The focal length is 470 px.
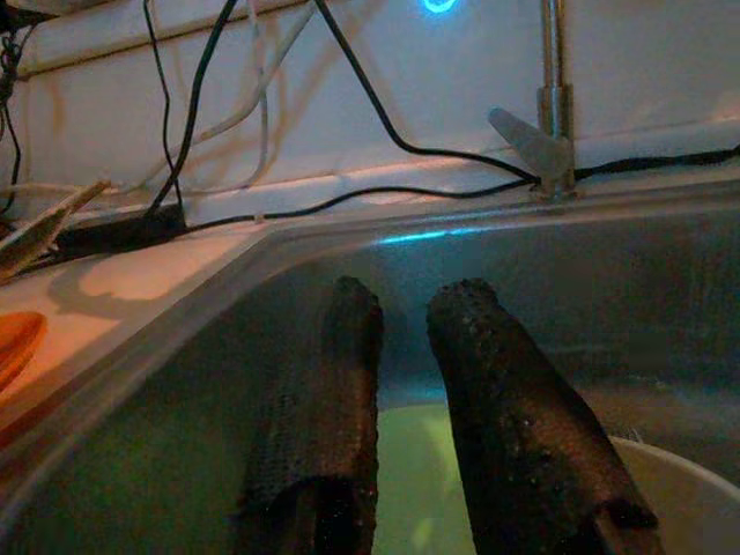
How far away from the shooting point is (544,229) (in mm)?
354

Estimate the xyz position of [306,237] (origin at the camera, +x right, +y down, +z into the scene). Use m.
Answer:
(-0.058, -0.031, 0.415)

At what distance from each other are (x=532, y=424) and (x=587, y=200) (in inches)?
13.62

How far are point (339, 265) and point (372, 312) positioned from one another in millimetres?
295

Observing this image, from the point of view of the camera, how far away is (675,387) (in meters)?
0.36

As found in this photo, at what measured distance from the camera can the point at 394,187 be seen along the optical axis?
1.488ft

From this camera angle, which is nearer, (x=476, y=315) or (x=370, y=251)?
(x=476, y=315)

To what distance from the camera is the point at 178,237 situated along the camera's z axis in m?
0.50

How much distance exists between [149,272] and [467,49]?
33.9 centimetres

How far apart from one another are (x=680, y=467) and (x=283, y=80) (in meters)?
0.44

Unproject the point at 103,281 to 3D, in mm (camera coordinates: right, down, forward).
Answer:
(-237, 8, 405)

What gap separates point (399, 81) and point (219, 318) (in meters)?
0.27

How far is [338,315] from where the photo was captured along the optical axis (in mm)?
87

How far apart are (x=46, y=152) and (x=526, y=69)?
54.1 centimetres

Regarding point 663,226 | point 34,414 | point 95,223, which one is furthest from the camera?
point 95,223

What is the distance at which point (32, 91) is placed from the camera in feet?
1.71

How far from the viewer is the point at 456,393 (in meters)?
0.08

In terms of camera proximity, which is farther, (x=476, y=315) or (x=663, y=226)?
(x=663, y=226)

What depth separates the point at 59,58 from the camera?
48.0 cm

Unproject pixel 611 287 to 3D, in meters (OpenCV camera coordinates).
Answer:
(0.184, 0.012, 0.353)

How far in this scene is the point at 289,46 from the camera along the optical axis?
430 mm

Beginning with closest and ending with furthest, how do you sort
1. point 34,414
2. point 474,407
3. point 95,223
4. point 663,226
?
point 474,407
point 34,414
point 663,226
point 95,223

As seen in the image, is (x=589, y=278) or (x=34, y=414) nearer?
(x=34, y=414)
